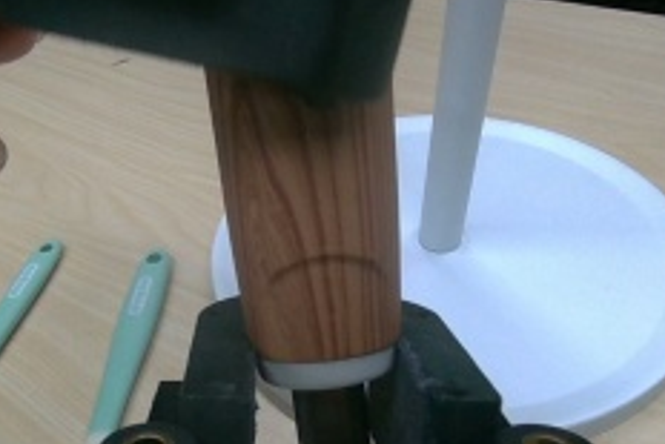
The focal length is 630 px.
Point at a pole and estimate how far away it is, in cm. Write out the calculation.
Pixel: (457, 95)
Opposite edges: (437, 104), (485, 111)
Size in the image = √((485 - 437)² + (111 - 104)²) = 49 px
Physical size ≈ 1.7 cm
Depth = focal length · physical size / size in the image = 630 · 1.7 / 49 = 21.9 cm
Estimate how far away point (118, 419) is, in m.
0.24
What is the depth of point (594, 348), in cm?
23.1
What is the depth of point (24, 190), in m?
0.37
